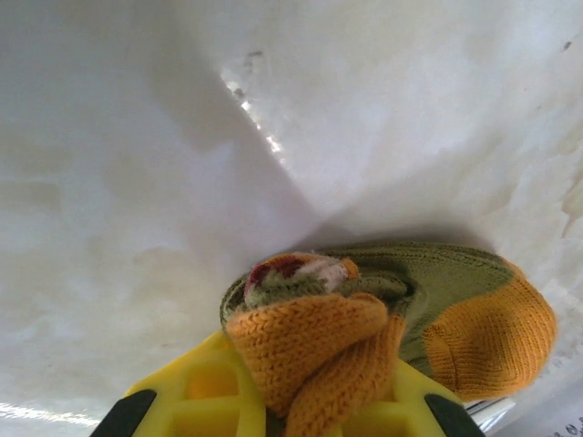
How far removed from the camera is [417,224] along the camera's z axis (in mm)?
110

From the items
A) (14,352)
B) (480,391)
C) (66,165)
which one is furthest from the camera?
(480,391)

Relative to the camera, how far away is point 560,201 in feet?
0.454

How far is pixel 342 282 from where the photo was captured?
0.282 feet

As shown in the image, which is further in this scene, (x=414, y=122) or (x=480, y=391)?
(x=480, y=391)

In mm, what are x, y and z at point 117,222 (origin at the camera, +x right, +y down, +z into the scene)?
(-33, 0, 70)

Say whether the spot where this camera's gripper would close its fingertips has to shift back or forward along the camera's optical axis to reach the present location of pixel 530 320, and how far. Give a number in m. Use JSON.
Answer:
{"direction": "forward", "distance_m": 0.021}

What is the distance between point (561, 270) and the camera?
0.626ft

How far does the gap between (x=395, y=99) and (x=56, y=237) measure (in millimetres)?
73

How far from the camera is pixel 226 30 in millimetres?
56

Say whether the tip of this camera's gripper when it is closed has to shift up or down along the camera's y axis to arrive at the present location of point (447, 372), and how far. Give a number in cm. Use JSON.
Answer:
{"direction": "down", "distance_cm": 2.4}

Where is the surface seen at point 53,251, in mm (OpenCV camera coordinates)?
(-45, 6, 68)

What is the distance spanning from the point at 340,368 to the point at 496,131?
0.075 m

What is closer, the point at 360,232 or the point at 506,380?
the point at 360,232

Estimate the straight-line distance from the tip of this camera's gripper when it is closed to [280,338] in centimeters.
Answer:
2.9

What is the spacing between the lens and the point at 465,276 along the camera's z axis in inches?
4.44

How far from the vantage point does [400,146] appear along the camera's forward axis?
86 mm

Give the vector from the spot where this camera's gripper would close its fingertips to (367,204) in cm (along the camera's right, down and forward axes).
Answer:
(2.1, -3.9, 0.1)

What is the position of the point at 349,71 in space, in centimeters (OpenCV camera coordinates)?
(1.2, -2.9, 6.8)

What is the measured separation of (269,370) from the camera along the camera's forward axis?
0.066 metres

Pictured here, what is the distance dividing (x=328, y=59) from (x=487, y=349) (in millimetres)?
115

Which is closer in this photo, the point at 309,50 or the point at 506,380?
the point at 309,50

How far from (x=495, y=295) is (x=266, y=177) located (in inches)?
3.59

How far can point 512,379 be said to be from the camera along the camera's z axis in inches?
4.83

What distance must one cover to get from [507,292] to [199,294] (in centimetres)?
9.7

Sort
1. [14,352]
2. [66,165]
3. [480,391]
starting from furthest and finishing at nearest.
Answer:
[480,391], [14,352], [66,165]
